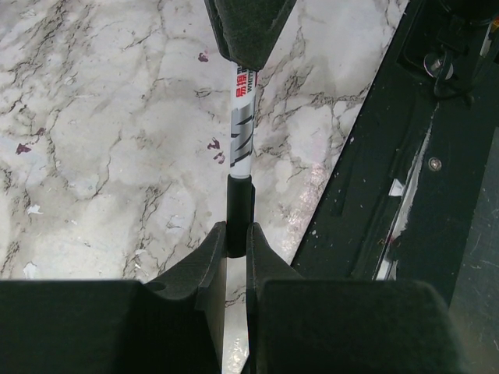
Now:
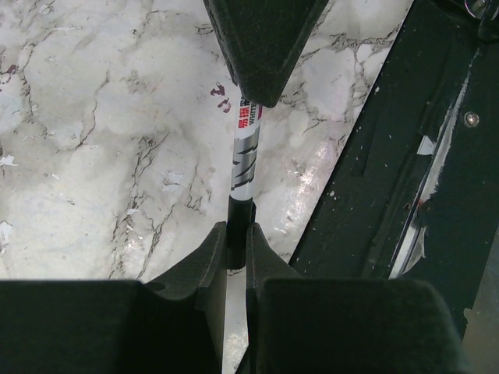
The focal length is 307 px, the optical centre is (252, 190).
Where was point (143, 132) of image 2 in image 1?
[150, 182]
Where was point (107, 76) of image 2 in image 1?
[120, 135]
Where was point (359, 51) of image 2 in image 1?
[335, 107]
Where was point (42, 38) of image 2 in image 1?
[66, 104]
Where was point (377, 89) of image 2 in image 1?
[352, 139]
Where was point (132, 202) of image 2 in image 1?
[139, 243]
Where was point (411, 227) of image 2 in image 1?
[384, 260]
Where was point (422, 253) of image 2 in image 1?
hidden
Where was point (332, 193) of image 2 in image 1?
[314, 232]
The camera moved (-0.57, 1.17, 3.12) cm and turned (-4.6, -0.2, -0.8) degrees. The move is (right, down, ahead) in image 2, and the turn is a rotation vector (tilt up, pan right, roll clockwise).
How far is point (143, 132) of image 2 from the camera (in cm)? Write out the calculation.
Same point in image 1: (150, 182)
Lens distortion: small
With the camera's turn undone = (150, 182) rotated by (4.6, 0.2, 0.8) degrees = (151, 156)
Parallax in y = 156 - 132 = 24 px
Pixels from centre = 156 - 190 = -34 px
Depth = (focal length * move down - pixels from centre * move ahead) / parallax = (307 * 1.17 - (-34) * 3.12) / 24 = (359.19 - (-106.08)) / 24 = 465.27 / 24 = 19.4 cm
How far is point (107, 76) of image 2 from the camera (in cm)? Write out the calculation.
Same point in image 1: (120, 135)
Lens distortion: small
With the camera's turn undone = (120, 135) rotated by (4.6, 0.2, 0.8) degrees = (120, 107)
Parallax in y = 107 - 76 = 31 px
Pixels from centre = 107 - 190 = -83 px
Depth = (focal length * move down - pixels from centre * move ahead) / parallax = (307 * 1.17 - (-83) * 3.12) / 31 = (359.19 - (-258.96)) / 31 = 618.15 / 31 = 19.9 cm
